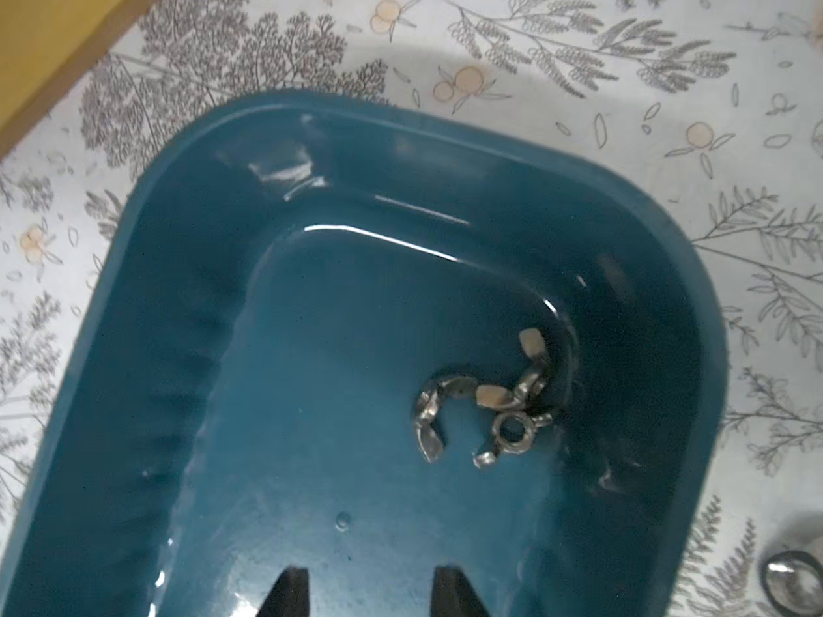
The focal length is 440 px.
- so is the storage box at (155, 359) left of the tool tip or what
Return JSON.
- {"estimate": true}
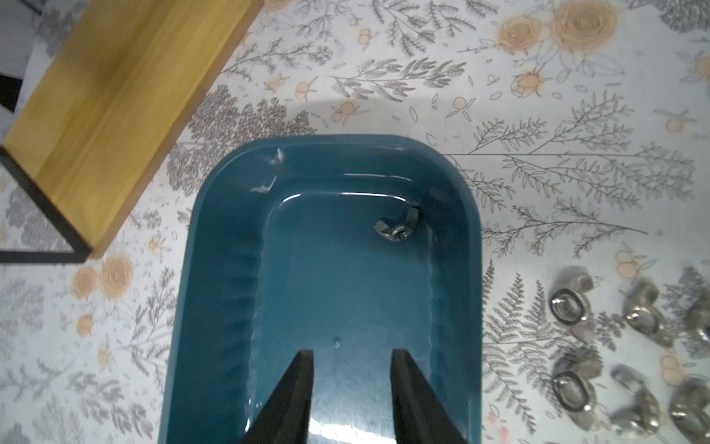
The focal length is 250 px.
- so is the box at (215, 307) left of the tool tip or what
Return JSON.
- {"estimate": true}
